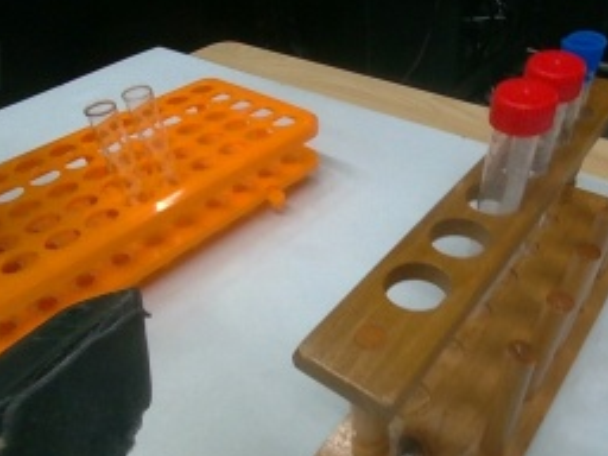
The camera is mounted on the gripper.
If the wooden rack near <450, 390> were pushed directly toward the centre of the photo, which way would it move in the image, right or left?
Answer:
left
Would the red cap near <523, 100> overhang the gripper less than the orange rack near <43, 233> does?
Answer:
yes
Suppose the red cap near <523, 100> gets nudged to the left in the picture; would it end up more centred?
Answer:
yes
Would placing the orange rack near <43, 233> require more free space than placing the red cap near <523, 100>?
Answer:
yes
